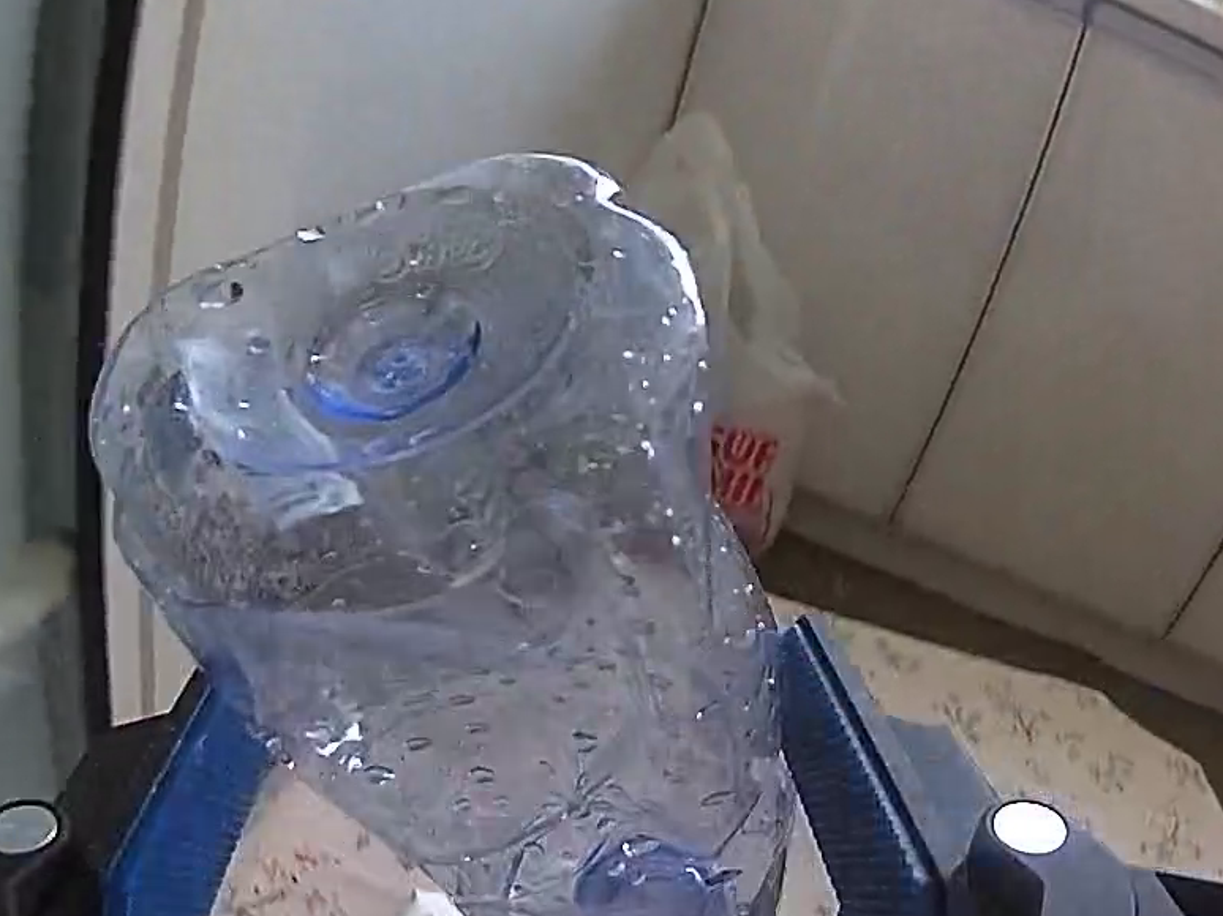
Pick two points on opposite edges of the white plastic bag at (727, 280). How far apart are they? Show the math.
Physical span ≈ 42.8 cm
Edges: (680, 117), (791, 498)
Span in the image = √((791 − 680)² + (498 − 117)²) = 397 px
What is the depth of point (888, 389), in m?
1.06
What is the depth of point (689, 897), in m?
0.10
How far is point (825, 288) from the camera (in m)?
1.06
